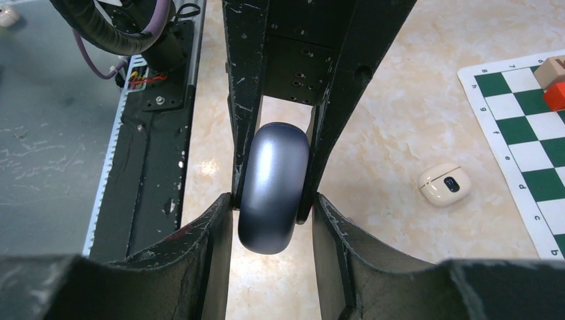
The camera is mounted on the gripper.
Query: Estimate the camera's range to the surface at x=154, y=175.
Result: 41.3 cm
Query: What's the z-distance of the surface at x=495, y=25 from the camera?
Result: 43.6 cm
Query: Is the white earbud case at x=444, y=183 located more distant from the camera compared to the surface at x=438, y=77? (Y/N)
Result: N
Query: How far away from the viewer does the surface at x=248, y=32 sit?
Result: 11.9 cm
Query: Distance of the surface at x=61, y=217 from the lens?
Result: 40.3 cm
Query: What's the distance to the surface at x=87, y=76 from the camera position?
Result: 51.8 cm
Query: What's the as-the-crow-flies distance from the surface at x=248, y=32 to the white earbud case at x=444, y=183?
Result: 29.6 cm
